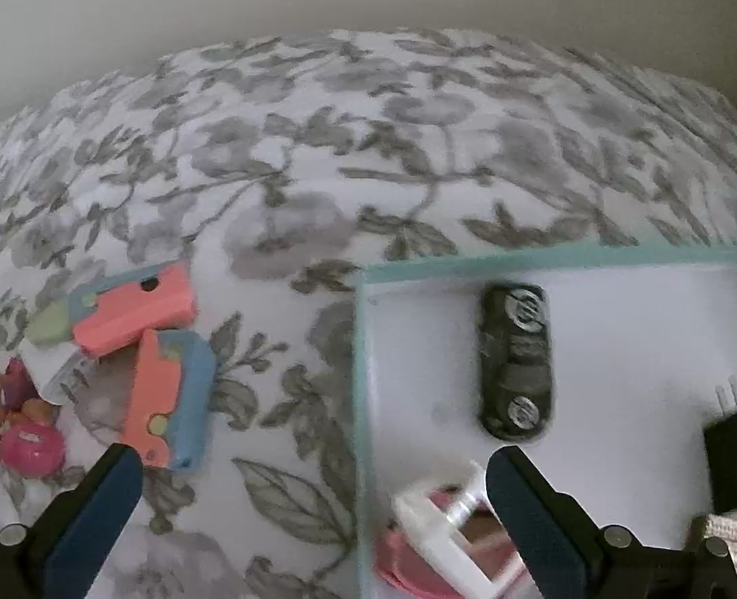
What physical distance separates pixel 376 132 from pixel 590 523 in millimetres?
265

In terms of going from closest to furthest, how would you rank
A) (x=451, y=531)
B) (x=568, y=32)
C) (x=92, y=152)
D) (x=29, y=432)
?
(x=451, y=531) → (x=29, y=432) → (x=92, y=152) → (x=568, y=32)

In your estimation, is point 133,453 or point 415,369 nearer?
point 133,453

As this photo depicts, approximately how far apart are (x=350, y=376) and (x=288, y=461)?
1.95 inches

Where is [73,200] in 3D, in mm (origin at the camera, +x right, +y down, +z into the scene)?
(-246, -90, 281)

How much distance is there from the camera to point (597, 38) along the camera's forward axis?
36.1 cm

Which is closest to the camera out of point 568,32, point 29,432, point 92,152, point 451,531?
point 451,531

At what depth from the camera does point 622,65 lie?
335mm

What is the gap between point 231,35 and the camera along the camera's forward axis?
1.333 feet

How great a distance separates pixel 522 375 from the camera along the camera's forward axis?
163 mm

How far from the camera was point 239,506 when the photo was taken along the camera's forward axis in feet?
0.544

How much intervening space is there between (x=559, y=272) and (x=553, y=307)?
0.060 ft

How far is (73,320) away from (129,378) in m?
0.046

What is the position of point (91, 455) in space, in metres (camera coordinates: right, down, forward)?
(-0.148, 0.084, 0.177)

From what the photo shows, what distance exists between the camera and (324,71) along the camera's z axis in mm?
328

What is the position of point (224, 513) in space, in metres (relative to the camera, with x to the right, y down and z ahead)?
(-0.064, 0.098, 0.164)

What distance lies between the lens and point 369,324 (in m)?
0.203

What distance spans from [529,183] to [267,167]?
17.3 cm

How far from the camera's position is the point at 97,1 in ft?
1.114

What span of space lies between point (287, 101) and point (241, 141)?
5.8cm

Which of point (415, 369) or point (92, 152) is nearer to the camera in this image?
point (415, 369)

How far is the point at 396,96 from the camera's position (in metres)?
0.299

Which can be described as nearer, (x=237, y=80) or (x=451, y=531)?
(x=451, y=531)
